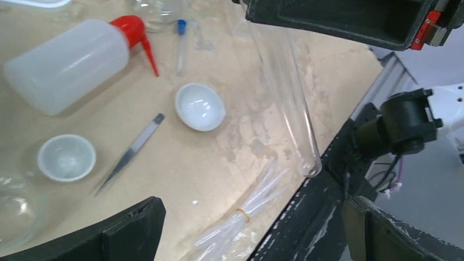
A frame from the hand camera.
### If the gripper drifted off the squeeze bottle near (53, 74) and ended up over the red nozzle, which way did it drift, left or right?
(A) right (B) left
A

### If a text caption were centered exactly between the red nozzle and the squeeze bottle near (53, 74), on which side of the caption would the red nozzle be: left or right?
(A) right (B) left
A

